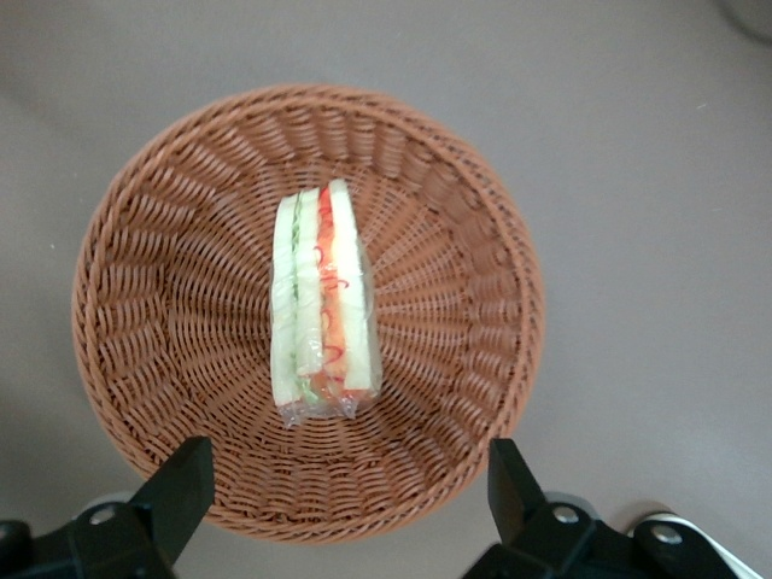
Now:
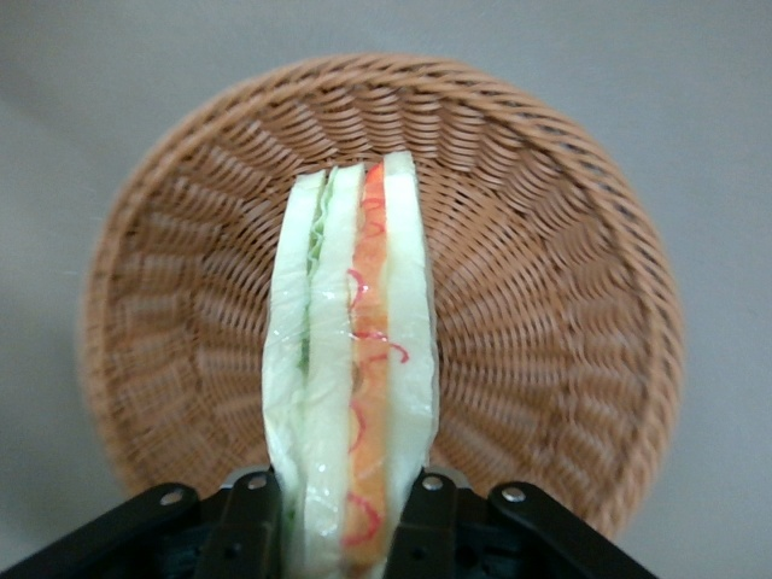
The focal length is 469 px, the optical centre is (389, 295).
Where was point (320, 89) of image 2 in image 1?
[286, 108]
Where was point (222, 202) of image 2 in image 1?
[199, 190]
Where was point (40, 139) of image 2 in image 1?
[29, 128]
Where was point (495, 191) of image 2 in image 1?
[415, 193]
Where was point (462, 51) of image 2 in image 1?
[393, 87]
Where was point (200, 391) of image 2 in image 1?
[168, 349]
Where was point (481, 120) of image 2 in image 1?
[405, 138]
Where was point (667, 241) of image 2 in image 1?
[541, 238]
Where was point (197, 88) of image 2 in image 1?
[177, 97]
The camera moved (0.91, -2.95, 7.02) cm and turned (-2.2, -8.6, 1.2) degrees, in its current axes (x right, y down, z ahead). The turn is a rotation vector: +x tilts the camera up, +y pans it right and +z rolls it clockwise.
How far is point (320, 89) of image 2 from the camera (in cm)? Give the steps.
In image 1: (286, 108)
Lens distortion: small
With the camera's turn undone = (286, 108) rotated by (2.2, 8.6, -1.2) degrees = (353, 93)
Shift in x = 353 - 320 = 33 px
Pixels from centre = 353 - 389 = -36 px
Depth = (focal length * move right - pixels from centre * move ahead) / shift = (469 * 0.91 - (-36) * 7.02) / 33 = (426.79 - (-252.72)) / 33 = 679.51 / 33 = 20.6 cm
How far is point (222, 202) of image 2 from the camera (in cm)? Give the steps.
In image 1: (199, 190)
Lens distortion: small
With the camera's turn undone = (199, 190) rotated by (2.2, 8.6, -1.2) degrees = (273, 180)
Shift in x = 273 - 222 = 51 px
Pixels from centre = 273 - 389 = -116 px
Depth = (focal length * move right - pixels from centre * move ahead) / shift = (469 * 0.91 - (-116) * 7.02) / 51 = (426.79 - (-814.32)) / 51 = 1241.11 / 51 = 24.3 cm
